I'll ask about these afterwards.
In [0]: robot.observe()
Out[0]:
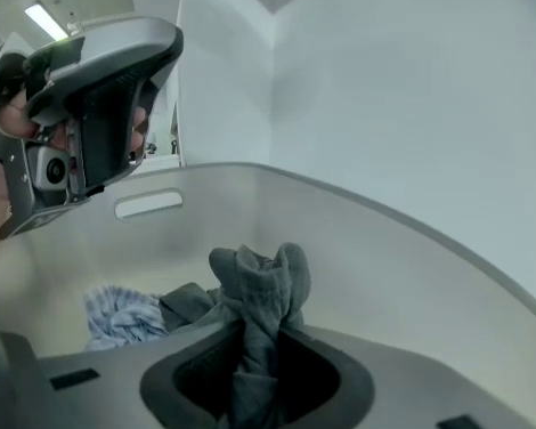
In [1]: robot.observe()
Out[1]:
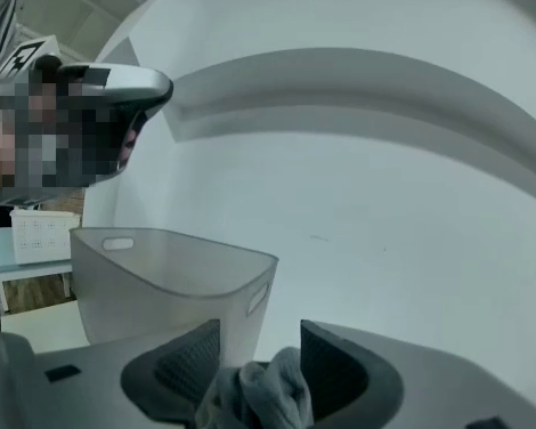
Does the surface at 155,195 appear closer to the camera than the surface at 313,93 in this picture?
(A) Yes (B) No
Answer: B
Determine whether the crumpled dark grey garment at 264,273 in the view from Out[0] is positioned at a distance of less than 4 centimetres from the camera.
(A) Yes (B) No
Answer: B
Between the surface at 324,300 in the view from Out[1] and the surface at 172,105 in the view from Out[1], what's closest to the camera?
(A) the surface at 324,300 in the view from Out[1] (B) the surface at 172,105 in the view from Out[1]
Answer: A
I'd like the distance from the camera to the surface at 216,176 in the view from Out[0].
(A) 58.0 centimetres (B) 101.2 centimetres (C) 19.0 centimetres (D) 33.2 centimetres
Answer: C
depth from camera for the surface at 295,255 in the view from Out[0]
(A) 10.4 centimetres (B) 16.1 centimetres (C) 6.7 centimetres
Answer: A
